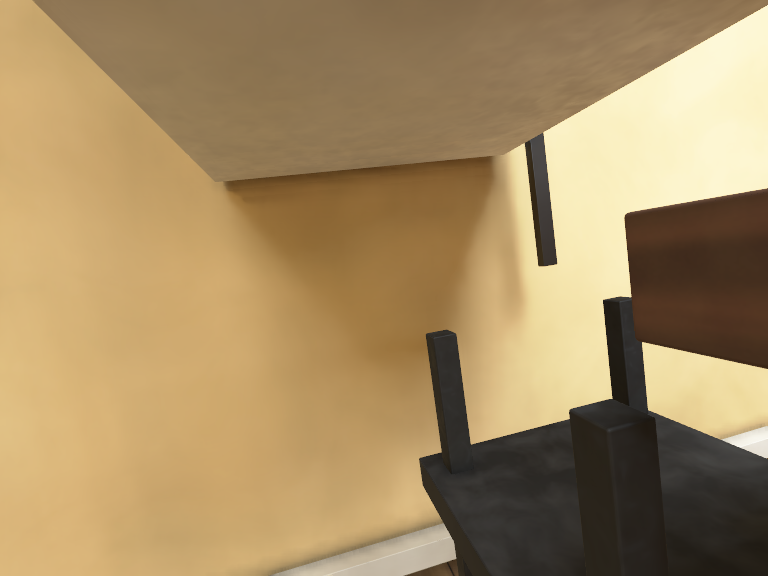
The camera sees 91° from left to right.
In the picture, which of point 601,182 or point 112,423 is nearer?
point 112,423

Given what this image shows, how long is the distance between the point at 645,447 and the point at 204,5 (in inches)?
15.69

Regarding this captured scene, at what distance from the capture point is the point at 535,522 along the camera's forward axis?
0.36m

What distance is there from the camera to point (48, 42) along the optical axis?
73.0cm

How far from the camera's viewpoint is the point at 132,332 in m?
0.79

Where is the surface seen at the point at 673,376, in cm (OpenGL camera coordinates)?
(83.2, -25.4, -108.6)

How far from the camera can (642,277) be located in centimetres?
13.9

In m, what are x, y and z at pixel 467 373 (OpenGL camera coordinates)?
(0.210, -0.215, -0.950)

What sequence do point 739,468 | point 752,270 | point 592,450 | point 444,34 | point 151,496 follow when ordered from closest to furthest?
point 752,270, point 592,450, point 444,34, point 739,468, point 151,496

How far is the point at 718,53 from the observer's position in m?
1.06

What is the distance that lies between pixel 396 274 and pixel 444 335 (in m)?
0.46

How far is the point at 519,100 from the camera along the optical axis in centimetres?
55.5

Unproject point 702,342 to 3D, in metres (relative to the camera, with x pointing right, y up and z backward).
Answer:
(0.102, -0.017, -0.121)

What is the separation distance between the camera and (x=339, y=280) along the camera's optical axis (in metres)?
0.87

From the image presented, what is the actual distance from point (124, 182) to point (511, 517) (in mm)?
883

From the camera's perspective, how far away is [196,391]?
0.82m

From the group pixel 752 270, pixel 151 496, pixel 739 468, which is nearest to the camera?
pixel 752 270

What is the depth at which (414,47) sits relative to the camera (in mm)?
371

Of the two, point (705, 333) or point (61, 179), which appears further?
point (61, 179)

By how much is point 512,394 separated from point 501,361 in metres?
0.09

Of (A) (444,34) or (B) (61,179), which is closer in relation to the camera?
(A) (444,34)

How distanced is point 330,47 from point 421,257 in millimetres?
596

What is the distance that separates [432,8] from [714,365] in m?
1.32
